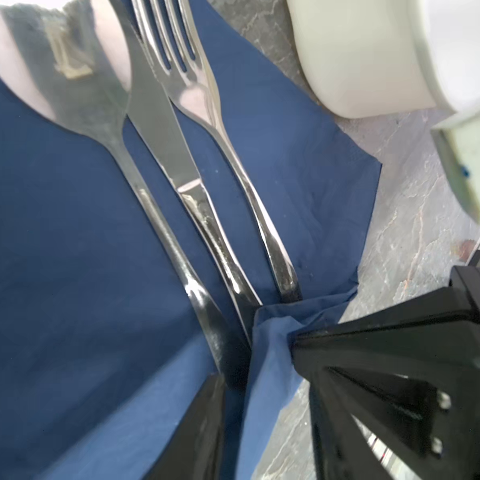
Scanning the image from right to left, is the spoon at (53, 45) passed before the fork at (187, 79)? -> no
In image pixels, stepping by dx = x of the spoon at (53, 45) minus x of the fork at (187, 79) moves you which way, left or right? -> left
